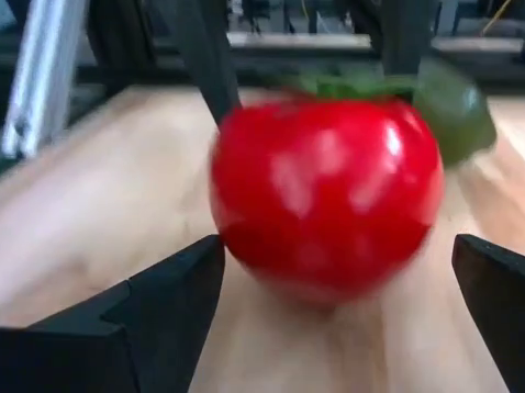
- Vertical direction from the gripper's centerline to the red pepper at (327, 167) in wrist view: Up
